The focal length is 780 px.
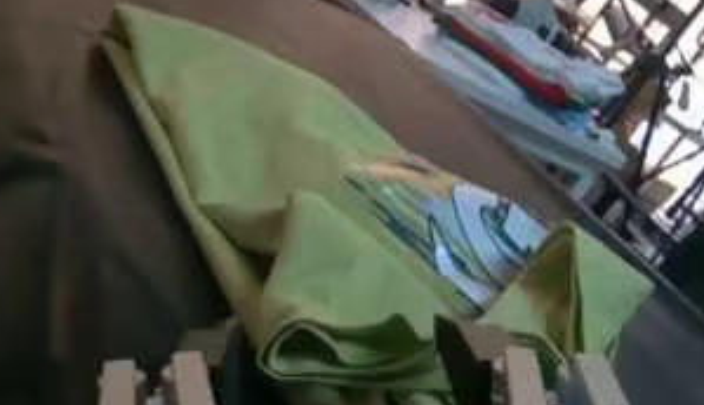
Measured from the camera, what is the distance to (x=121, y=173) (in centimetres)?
28.7

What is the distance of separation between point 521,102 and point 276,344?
3.295 ft

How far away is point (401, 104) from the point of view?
2.207 ft

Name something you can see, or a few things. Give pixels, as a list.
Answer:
- shirt [337, 220]

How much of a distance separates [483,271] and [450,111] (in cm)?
46.7

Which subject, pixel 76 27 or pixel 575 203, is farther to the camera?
pixel 575 203

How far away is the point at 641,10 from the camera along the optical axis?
17.356 ft

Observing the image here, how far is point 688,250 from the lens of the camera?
194.0 centimetres

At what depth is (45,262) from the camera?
0.224 m

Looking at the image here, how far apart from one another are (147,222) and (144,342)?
0.062 meters

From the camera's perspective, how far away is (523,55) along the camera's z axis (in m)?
1.260

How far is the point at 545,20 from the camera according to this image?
313.1 centimetres

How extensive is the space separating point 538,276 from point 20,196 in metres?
0.201

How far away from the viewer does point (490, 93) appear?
3.674 ft

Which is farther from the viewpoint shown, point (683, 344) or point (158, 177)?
point (683, 344)

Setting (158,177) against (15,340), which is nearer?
(15,340)

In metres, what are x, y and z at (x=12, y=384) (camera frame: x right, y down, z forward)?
(-0.083, 0.045, 0.187)

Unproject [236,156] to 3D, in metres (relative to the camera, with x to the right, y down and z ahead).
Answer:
(-0.050, -0.020, 0.329)
